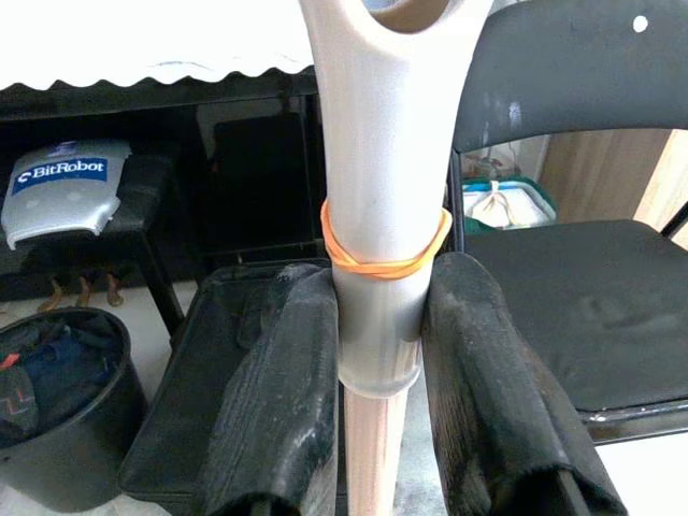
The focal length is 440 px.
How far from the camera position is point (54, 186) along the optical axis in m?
0.70

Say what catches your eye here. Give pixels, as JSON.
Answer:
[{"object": "orange rubber band", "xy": [383, 269]}]

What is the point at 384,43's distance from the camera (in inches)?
2.25

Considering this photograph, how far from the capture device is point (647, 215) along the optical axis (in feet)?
3.57

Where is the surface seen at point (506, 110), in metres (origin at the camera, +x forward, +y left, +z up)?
(0.607, -0.218, 0.200)

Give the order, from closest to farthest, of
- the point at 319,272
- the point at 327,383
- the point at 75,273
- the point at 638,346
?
the point at 327,383, the point at 319,272, the point at 638,346, the point at 75,273

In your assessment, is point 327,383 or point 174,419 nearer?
point 327,383

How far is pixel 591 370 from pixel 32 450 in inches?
30.36

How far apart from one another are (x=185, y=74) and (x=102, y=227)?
0.892ft

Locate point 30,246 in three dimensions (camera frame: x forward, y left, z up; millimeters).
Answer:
(666, 485, 12)

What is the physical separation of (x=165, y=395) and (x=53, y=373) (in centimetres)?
18.2

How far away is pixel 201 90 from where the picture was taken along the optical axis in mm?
656

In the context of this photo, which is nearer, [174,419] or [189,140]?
[174,419]

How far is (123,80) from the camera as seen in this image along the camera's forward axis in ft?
2.04

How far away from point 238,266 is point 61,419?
41.6 cm

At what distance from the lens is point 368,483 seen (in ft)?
0.46

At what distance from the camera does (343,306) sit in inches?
3.62

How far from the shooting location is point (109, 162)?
0.76 metres
